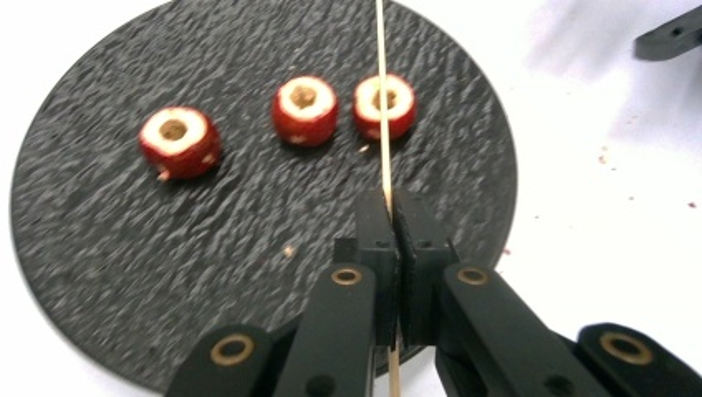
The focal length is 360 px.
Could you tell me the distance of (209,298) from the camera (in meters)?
0.132

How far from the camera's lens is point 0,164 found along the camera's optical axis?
0.554 ft

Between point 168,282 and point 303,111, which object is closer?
point 168,282

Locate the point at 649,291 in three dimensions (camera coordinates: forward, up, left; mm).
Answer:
(153, -40, -128)

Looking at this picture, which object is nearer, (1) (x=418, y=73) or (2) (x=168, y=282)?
(2) (x=168, y=282)

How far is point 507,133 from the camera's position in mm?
160

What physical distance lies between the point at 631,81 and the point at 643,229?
96mm

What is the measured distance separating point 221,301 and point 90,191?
7.4 cm

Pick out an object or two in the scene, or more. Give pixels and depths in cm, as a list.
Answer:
- wooden skewer (383, 100): 14.8 cm
- black plate (100, 248): 13.5 cm

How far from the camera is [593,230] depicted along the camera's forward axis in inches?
6.50

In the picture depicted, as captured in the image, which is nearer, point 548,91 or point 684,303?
point 684,303

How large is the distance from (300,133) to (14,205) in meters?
0.112

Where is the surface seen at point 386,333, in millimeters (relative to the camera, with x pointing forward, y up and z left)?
(81, -30, -8)

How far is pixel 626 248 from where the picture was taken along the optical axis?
0.530 feet

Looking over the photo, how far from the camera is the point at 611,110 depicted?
0.198 m

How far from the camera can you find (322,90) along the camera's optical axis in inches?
6.31

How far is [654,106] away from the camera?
20.0cm

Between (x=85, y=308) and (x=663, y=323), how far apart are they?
0.728 feet
